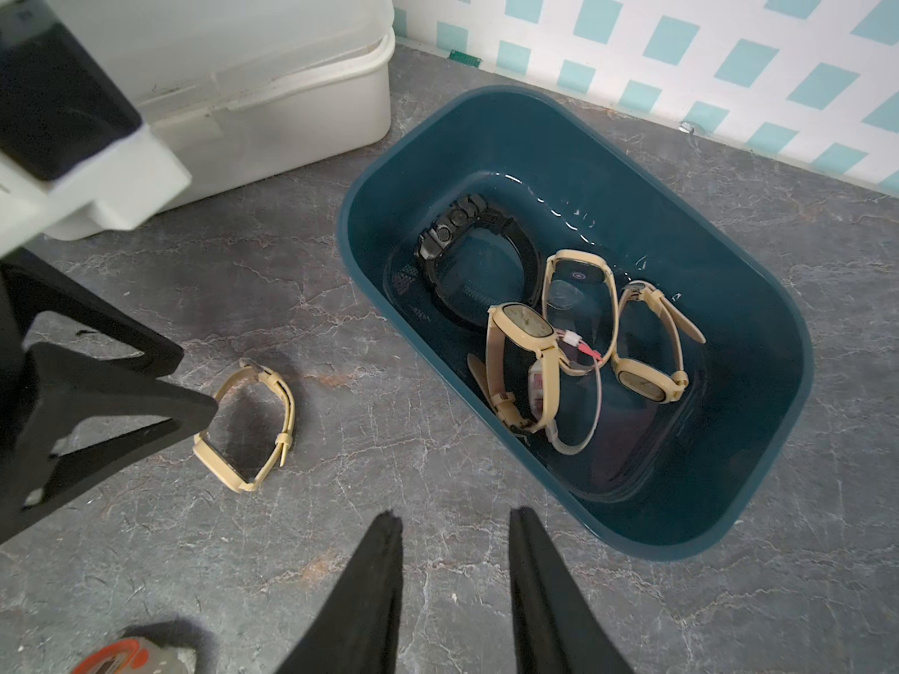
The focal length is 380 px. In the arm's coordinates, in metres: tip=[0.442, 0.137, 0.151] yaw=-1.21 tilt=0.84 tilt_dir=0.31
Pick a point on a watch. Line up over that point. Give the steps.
Watch: pixel (253, 370)
Where the gripper would land: (440, 511)
Gap right in the picture ≈ -0.118 m
Gap up in the picture ≈ 0.073 m
Picture right, in the arm's axes = (cos(yaw), sin(yaw)) = (cos(-1.21), sin(-1.21)) = (0.353, -0.936)
Picture up, in the arm's axes = (-sin(yaw), cos(yaw)) = (0.936, 0.353)
Move = gap right × picture right + gap up × picture up = -0.118 × (0.353, -0.936) + 0.073 × (0.936, 0.353) = (0.027, 0.136) m
New position = tip + move = (0.442, 0.137) + (0.027, 0.136) = (0.469, 0.273) m
Distance to move = √(0.027² + 0.136²) = 0.139 m
Lined up already (within 0.02 m)? 0.139 ≥ 0.02, so no
